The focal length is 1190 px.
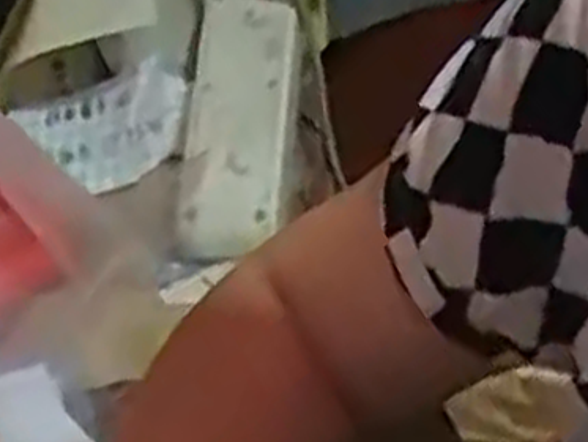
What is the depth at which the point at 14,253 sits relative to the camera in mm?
679

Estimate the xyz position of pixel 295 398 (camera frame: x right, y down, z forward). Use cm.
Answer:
(0.0, 5.9, 39.9)

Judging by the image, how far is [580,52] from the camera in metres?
0.321

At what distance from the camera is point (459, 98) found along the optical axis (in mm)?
370

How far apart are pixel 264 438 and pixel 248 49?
38.5 centimetres

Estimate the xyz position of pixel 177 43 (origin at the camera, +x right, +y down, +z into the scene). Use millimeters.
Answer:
(-75, -114, 760)

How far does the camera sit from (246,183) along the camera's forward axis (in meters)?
0.680

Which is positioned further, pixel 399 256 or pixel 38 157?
pixel 38 157

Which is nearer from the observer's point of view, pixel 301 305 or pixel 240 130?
pixel 301 305

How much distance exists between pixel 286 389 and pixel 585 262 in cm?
11.3

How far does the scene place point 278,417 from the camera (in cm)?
39.6

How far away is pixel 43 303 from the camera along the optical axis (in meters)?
0.671

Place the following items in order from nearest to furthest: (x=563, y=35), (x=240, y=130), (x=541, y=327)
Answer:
(x=563, y=35) < (x=541, y=327) < (x=240, y=130)

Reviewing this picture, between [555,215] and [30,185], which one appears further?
[30,185]

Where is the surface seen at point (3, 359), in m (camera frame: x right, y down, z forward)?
(-0.156, 0.075, 0.633)

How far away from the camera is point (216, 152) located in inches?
26.77

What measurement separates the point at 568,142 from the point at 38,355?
15.12 inches

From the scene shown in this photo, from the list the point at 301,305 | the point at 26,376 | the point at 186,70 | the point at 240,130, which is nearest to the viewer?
the point at 301,305

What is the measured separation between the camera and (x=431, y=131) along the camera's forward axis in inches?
14.83

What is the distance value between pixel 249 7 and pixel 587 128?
46.6 cm

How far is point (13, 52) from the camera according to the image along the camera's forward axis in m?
0.751

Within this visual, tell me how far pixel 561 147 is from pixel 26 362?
38.0 centimetres

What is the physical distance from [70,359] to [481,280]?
1.087 ft
